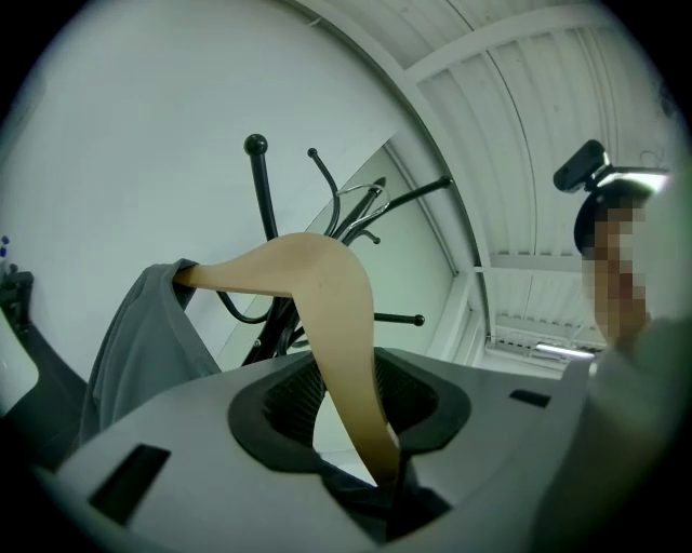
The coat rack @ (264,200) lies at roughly 13.9 cm from the camera.
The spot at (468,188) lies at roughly 96.1 cm from the camera.
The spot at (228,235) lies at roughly 38.1 cm from the camera.
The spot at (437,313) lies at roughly 144.7 cm from the camera.
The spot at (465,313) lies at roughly 198.7 cm from the camera.
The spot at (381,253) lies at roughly 93.3 cm from the camera.
